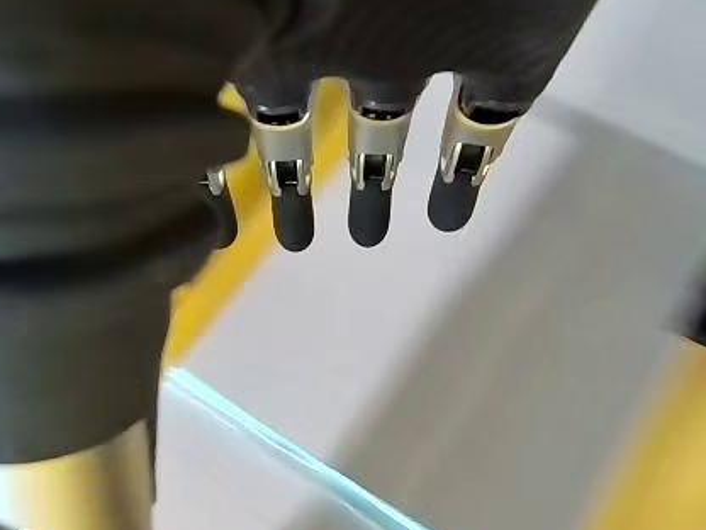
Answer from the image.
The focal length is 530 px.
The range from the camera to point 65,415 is 7.6 cm.
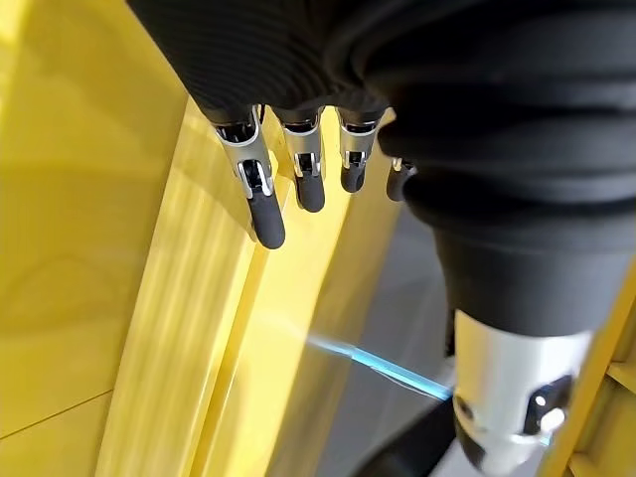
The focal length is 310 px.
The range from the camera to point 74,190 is 28.1 cm.
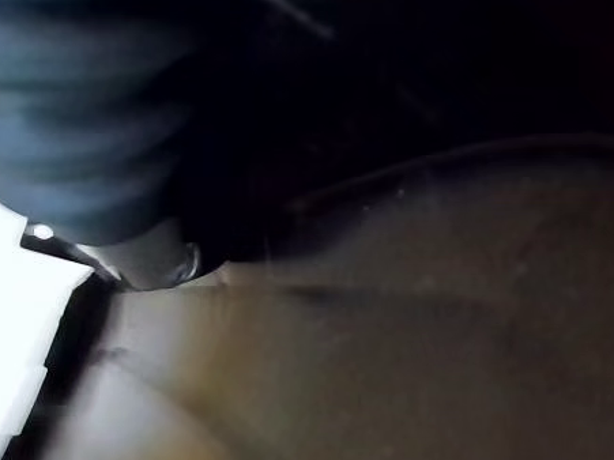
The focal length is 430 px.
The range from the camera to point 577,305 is 8.1 cm.
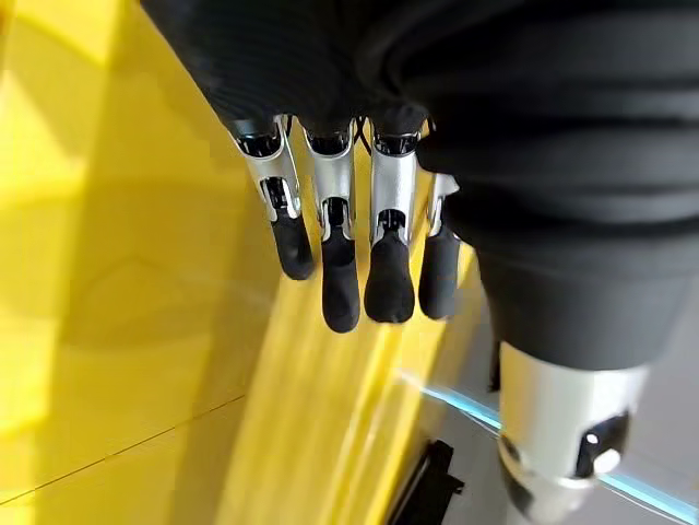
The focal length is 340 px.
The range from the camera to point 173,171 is 29.7 cm.
